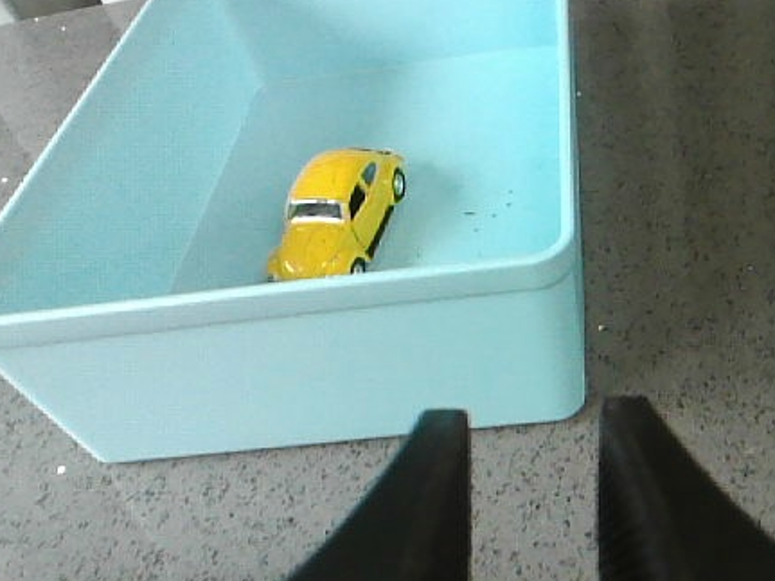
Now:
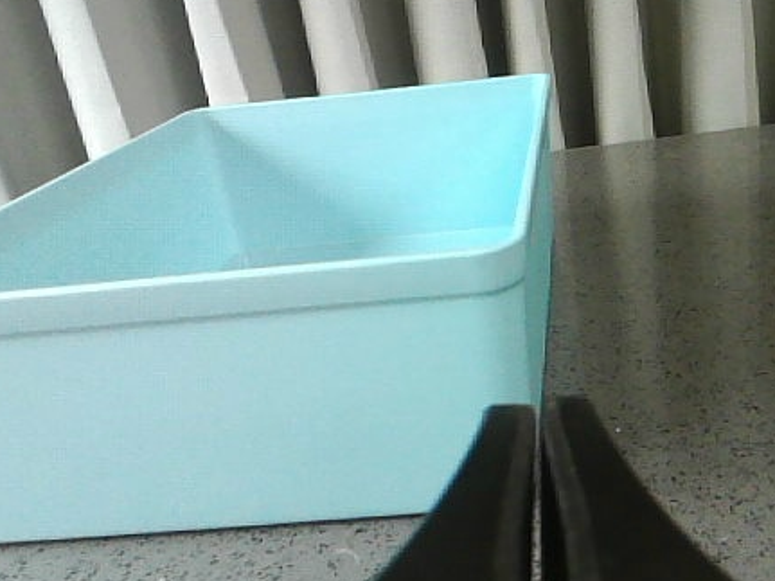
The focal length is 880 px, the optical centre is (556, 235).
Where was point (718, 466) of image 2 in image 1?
[744, 370]
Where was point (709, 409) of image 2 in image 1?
[735, 300]
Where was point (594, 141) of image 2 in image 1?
out of view
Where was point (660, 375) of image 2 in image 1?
[689, 256]
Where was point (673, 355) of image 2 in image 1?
[699, 230]
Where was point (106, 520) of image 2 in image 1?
[227, 446]
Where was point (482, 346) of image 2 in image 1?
[537, 327]
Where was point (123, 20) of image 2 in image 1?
out of view
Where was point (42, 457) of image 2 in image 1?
[164, 414]
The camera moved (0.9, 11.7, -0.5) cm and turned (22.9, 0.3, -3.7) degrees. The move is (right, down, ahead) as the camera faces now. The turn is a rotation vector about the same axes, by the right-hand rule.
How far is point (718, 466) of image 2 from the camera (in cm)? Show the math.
Same point in image 1: (744, 370)
Lens distortion: small
With the camera's turn undone = (744, 370) rotated by (-22.9, -0.3, 3.7) degrees = (746, 791)
Shift in y = 791 − 466 = 325 px
Pixels from centre = 791 − 235 = 556 px
Depth = (focal length × move down − pixels from centre × move ahead) / shift = (880 × 11.7 − 556 × (-0.5)) / 325 = (10296 − (-278)) / 325 = 10574 / 325 = 32.5 cm
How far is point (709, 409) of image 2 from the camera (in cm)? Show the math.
Same point in image 1: (735, 300)
Lens distortion: small
With the camera's turn undone = (735, 300) rotated by (-22.9, -0.3, 3.7) degrees = (734, 699)
Shift in y = 699 − 409 = 290 px
Pixels from centre = 699 − 235 = 464 px
Depth = (focal length × move down − pixels from centre × move ahead) / shift = (880 × 11.7 − 464 × (-0.5)) / 290 = (10296 − (-232)) / 290 = 10528 / 290 = 36.3 cm
